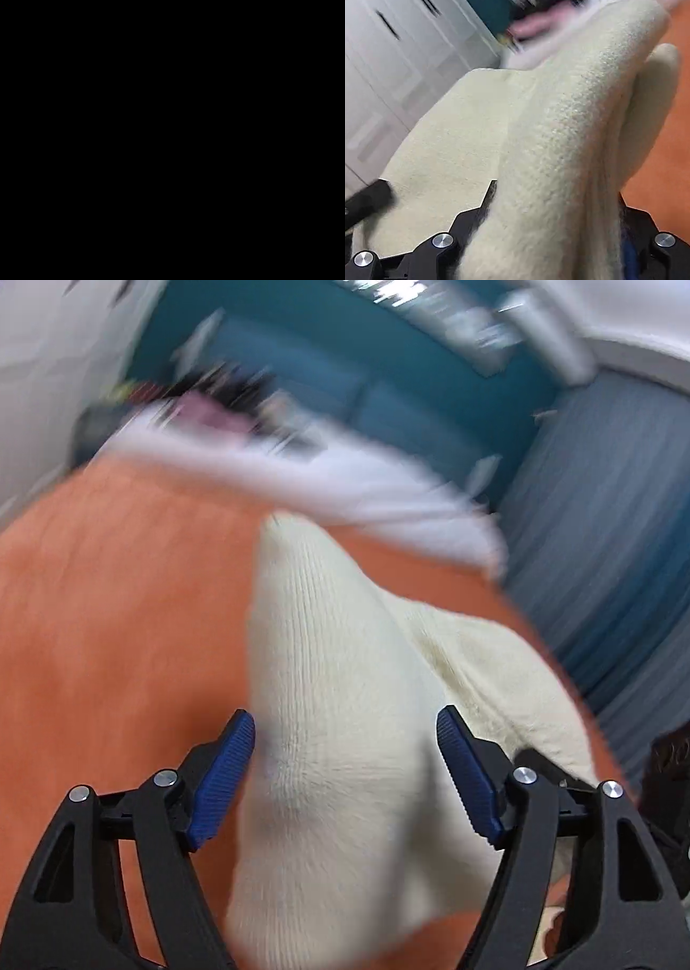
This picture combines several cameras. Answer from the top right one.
> Let me check the distance from the spot at (359,77) to the spot at (626,38). I need it in mm.
1454mm
> Let me check the distance from the spot at (576,260) to the spot at (674,28). I need it in mm.
826mm
> Let me check the distance from the spot at (501,15) to the spot at (371,6). I need it in mm.
1069mm
> camera to the spot at (359,77) distance pls
I need it in mm.
1227mm
> closest to cam between the spot at (501,15) and the spot at (660,226)?
the spot at (660,226)
